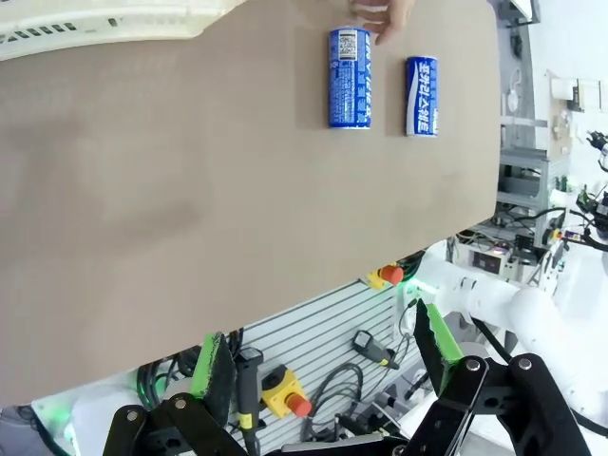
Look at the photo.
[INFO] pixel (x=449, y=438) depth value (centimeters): 7.1
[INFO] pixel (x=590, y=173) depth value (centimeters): 242.5
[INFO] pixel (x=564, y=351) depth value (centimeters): 54.3
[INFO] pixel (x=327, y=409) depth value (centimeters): 79.6
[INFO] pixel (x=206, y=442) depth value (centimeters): 7.8
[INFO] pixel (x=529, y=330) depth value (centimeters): 59.3
